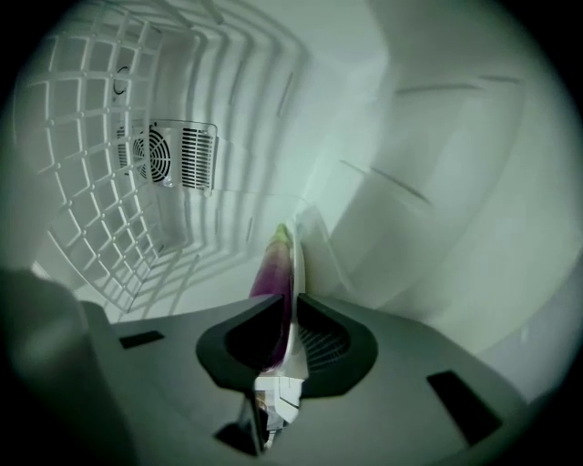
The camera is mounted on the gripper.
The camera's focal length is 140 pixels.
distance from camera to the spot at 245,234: 245 mm.
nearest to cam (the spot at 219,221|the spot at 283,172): The spot at 283,172.
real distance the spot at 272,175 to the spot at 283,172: 16 mm.
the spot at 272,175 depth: 182 mm.
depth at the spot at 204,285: 204 mm.
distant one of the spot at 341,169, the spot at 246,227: The spot at 246,227.
